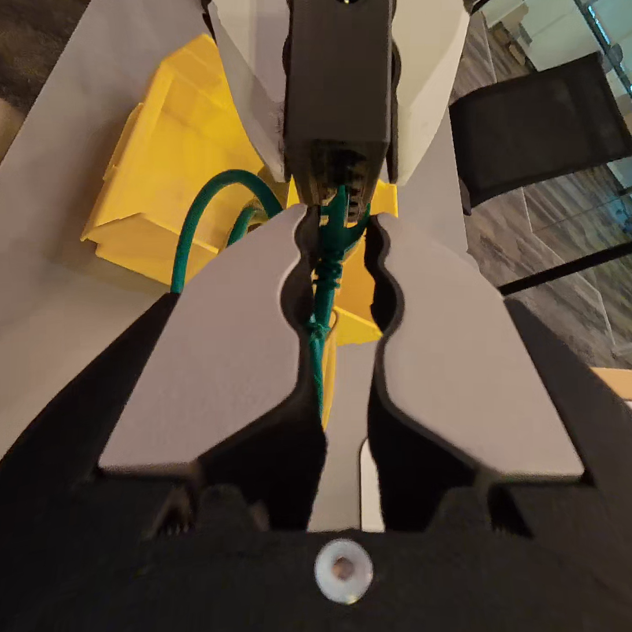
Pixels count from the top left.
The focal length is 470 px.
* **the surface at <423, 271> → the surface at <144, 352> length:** 57 mm
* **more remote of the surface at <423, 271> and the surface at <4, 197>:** the surface at <4, 197>
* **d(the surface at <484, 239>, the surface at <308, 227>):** 2816 mm
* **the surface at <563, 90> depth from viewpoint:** 1254 mm
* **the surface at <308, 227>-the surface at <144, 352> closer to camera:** the surface at <144, 352>
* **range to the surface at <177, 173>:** 467 mm
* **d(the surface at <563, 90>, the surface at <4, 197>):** 1444 mm
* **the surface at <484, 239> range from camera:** 2699 mm
